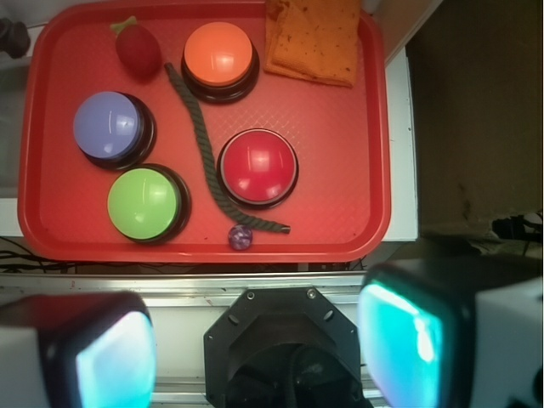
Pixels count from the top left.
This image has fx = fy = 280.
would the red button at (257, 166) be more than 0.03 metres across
Yes

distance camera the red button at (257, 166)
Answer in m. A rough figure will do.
Approximately 0.28 metres

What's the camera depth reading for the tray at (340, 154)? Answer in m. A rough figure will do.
Approximately 0.31 metres

